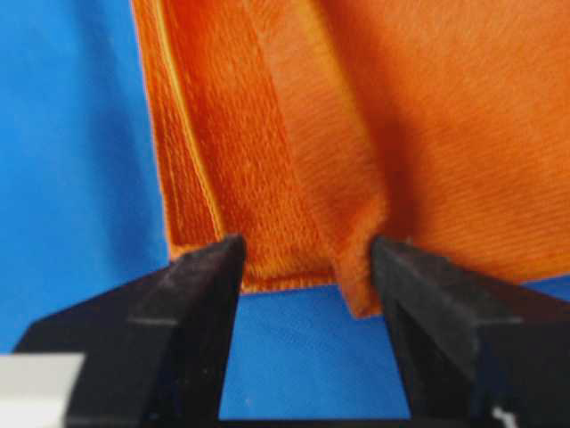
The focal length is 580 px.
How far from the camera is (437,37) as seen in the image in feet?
0.597

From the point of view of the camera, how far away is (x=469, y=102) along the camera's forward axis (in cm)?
18.0

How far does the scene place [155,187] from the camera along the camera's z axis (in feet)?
0.676

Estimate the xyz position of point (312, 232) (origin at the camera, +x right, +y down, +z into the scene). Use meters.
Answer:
(0.010, 0.003, 0.186)

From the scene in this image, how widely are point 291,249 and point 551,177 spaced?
0.083 metres

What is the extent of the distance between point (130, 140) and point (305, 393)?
108 mm

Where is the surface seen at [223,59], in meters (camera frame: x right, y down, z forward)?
(-0.019, -0.055, 0.196)

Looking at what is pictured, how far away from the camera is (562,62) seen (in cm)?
17.6

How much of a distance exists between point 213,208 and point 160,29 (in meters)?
0.064

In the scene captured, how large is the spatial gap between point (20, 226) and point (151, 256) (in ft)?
0.171

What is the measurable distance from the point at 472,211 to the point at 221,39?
0.101m

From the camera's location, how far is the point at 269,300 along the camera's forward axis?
0.201 m

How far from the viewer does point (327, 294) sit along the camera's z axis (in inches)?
7.78

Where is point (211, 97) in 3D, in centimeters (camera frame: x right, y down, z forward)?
(-2.3, -4.2, 19.5)

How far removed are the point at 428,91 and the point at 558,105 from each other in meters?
0.038

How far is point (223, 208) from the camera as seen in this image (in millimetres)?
188

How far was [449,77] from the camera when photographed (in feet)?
0.592

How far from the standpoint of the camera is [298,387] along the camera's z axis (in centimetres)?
19.7
